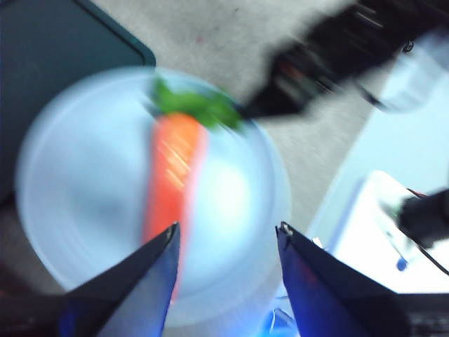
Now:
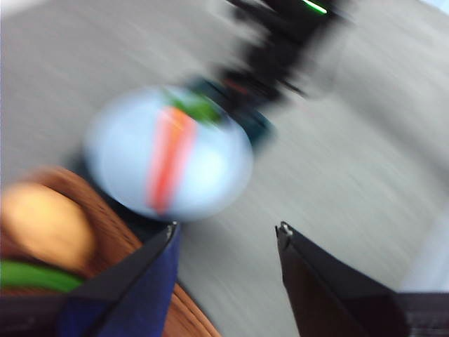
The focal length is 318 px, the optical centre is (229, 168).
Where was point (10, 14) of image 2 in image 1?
out of view
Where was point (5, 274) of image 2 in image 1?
out of view
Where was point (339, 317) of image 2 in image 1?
on the gripper
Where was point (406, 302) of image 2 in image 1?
on the gripper
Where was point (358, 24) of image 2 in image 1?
out of view
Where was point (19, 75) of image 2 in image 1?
out of view
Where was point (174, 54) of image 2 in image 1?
out of view
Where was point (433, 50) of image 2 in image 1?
out of view
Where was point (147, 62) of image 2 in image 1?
out of view
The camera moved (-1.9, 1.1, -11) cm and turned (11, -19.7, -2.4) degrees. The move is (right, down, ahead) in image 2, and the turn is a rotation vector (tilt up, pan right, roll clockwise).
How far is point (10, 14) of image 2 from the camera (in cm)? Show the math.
Match in image 1: out of view, so can't triangulate
Depth: about 59.0 cm
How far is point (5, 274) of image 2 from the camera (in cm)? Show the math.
Match in image 1: out of view, so can't triangulate
Depth: about 32.4 cm
